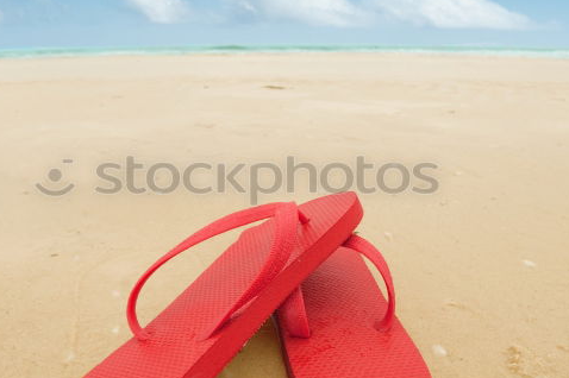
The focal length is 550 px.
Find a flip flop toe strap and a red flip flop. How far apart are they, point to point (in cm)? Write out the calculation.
Flip flop toe strap: at (218, 227), depth: about 39.1 cm
Red flip flop: at (200, 323), depth: about 36.8 cm
Difference in the image plane: about 6.4 cm
Depth difference = 39.1 - 36.8 = 2.3 cm
Total distance = sqrt(difference in the image plane^2 + depth difference^2) = sqrt(6.4^2 + 2.3^2) = 6.8 cm
